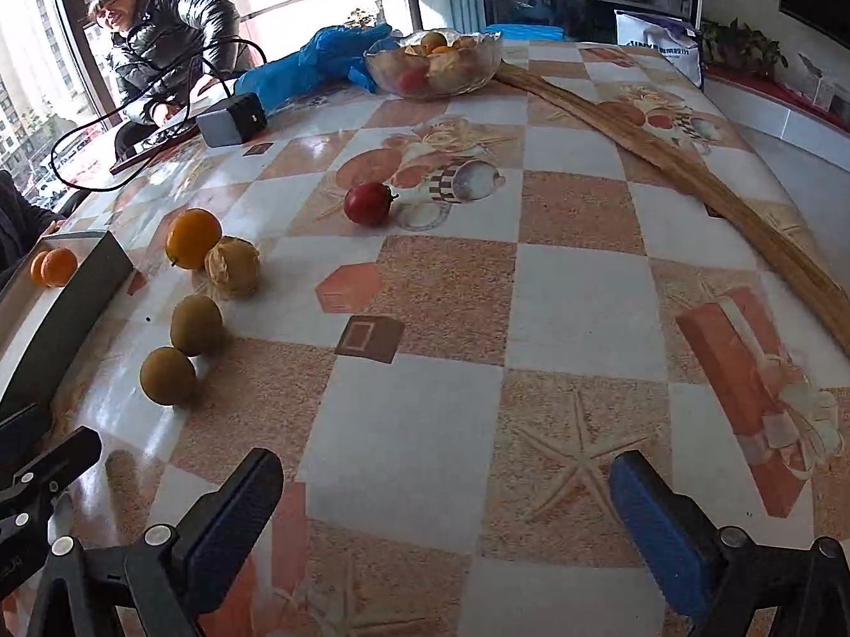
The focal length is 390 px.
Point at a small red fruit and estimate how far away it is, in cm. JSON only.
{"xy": [367, 202], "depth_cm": 18.3}
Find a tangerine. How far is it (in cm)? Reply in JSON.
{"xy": [192, 234], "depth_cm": 17.9}
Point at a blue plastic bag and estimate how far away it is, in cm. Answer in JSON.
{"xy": [331, 55], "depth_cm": 32.6}
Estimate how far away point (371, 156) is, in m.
0.242
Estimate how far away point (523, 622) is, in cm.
9.0
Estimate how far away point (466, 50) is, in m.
0.249
